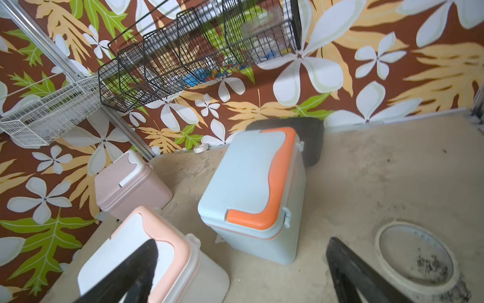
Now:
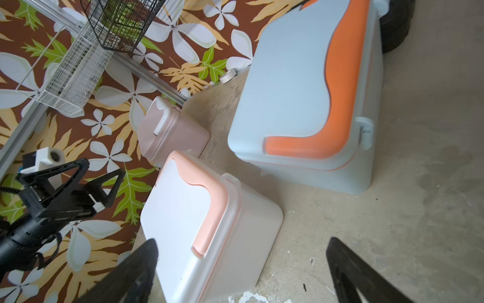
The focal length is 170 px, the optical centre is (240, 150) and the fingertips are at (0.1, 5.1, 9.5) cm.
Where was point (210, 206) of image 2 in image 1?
[172, 261]
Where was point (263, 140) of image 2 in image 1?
[226, 210]
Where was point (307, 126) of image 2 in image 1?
[254, 206]
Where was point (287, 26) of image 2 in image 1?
[250, 140]
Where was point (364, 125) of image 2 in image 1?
[286, 212]
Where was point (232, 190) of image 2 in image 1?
[194, 249]
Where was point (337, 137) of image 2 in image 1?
[270, 217]
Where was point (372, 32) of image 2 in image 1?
[294, 162]
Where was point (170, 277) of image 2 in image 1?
out of view
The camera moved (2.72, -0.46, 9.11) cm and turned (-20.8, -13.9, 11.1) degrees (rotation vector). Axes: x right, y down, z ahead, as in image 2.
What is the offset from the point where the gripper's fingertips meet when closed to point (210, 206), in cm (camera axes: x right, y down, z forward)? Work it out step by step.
In image 1: (172, 261)
Lens distortion: small, but non-square pixels can throw off triangulation
Depth: about 21.4 cm
Right of the camera: about -3.8 cm
Down from the camera: about 6.5 cm
From the fingertips = (right, down, depth) - fingertips = (-3.8, 6.5, 21.4) - (0.1, 5.1, 9.5) = (-3.9, 1.4, 11.9) cm
Between the fingers? no
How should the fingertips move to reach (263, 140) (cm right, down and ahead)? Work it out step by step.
In image 1: (226, 210)
Lens distortion: small, but non-square pixels can throw off triangulation
Depth: about 19.3 cm
Right of the camera = (x - centre x) * depth / focal length = (263 - 240) * 19.3 / 170 = 2.6 cm
Down from the camera = (y - centre y) * depth / focal length = (140 - 150) * 19.3 / 170 = -1.1 cm
From the fingertips = (right, down, depth) - fingertips = (2.6, -1.1, 19.3) - (0.1, 5.1, 9.5) = (2.5, -6.2, 9.8) cm
Between the fingers? no
